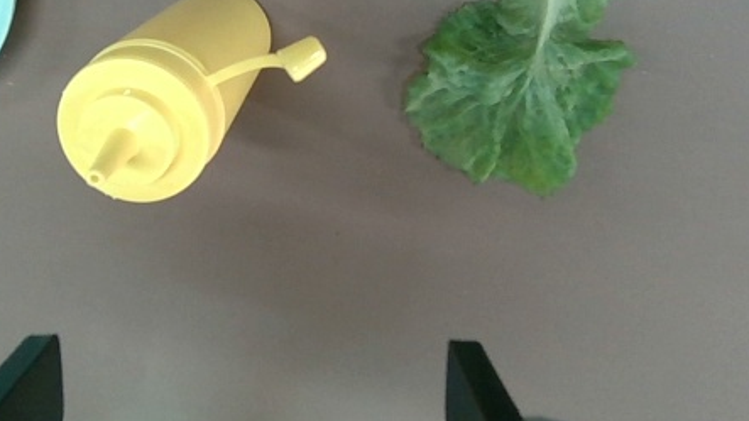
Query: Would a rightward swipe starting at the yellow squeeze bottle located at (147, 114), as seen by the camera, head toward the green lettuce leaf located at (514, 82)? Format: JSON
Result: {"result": "yes"}
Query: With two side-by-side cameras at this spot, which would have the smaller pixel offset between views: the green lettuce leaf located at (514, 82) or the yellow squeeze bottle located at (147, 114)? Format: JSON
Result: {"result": "the green lettuce leaf"}
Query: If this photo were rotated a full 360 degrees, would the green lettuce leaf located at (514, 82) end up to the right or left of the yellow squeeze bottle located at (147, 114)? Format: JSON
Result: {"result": "right"}
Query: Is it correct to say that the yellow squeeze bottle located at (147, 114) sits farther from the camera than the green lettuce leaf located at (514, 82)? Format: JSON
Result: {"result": "no"}
